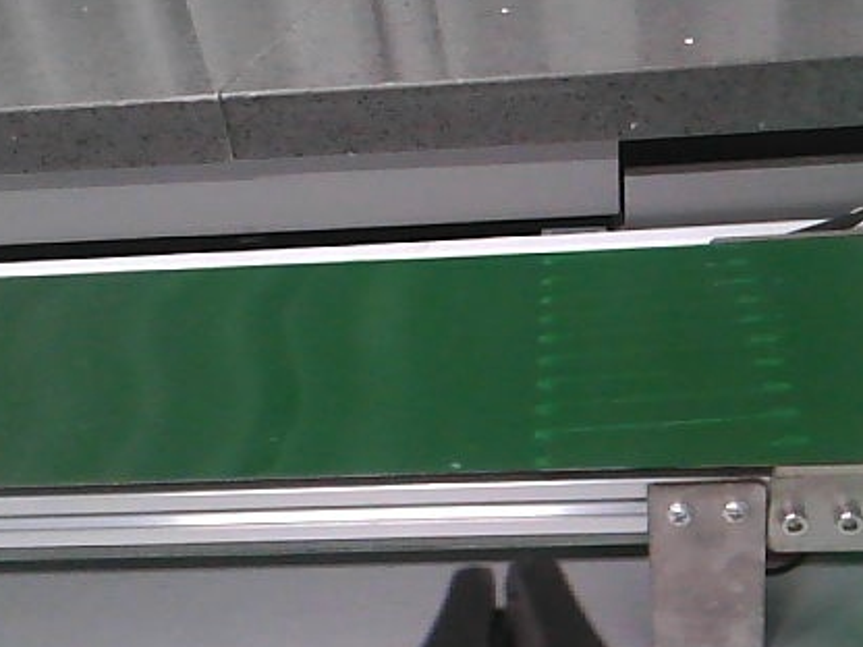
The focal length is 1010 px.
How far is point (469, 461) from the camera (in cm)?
29.9
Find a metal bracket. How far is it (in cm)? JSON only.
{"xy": [706, 525], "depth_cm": 28.9}
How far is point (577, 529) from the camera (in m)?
0.298
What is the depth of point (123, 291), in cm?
42.0
